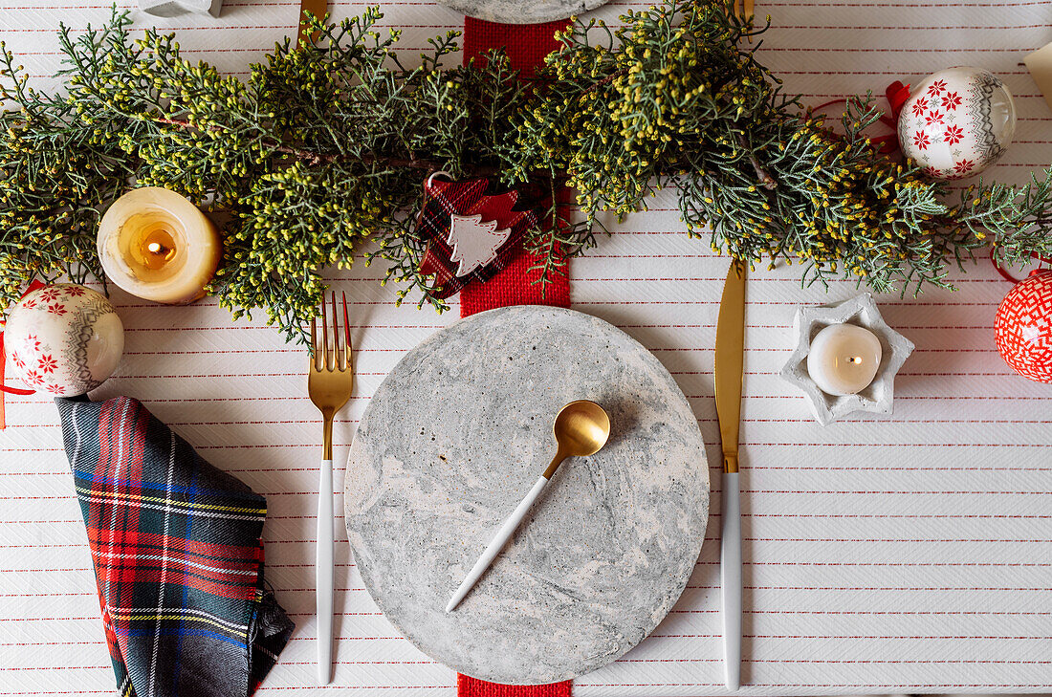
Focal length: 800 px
Q1. How about the grey stone plate @ x=493, y=461, does it exceed 10 cm across? Write 1 for yes and 0 for no.
A1. 1

Q2. is the lit white pillar candle @ x=158, y=246 thinner than 10 cm across
Write 1 for yes and 0 for no.
A2. 1

Q3. open gripper how much for the white concrete star dish @ x=884, y=372?
A3. 7.2 cm.

